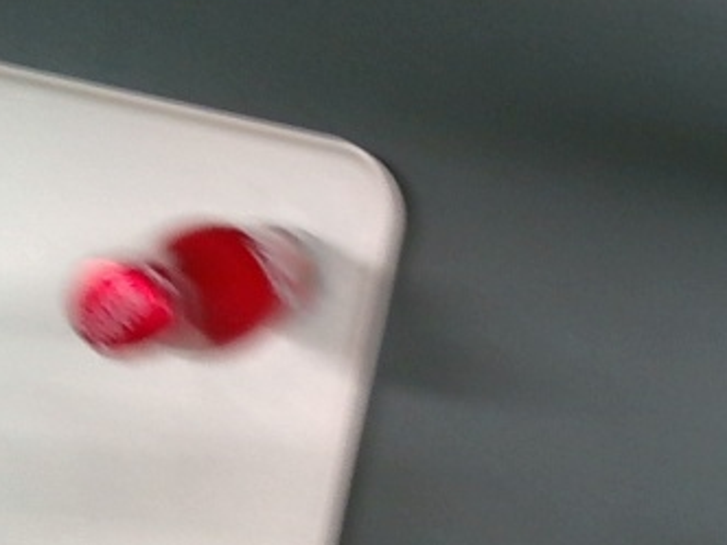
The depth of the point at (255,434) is 43.3 centimeters.
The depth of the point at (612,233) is 41.3 centimeters.
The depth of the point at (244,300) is 32.1 centimeters.
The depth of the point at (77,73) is 43.6 centimeters.
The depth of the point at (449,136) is 41.9 centimeters.
